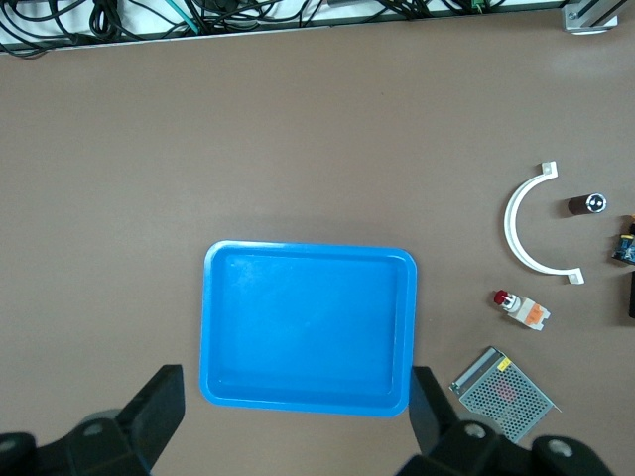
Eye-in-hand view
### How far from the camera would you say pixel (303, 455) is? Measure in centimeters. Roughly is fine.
63 cm

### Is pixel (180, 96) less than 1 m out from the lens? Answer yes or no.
Yes

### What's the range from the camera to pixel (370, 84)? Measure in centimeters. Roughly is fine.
63 cm

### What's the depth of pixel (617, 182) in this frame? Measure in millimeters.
616 mm

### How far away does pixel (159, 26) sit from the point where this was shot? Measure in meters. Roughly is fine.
0.64 m

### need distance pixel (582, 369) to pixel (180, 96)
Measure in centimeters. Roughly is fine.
80 cm

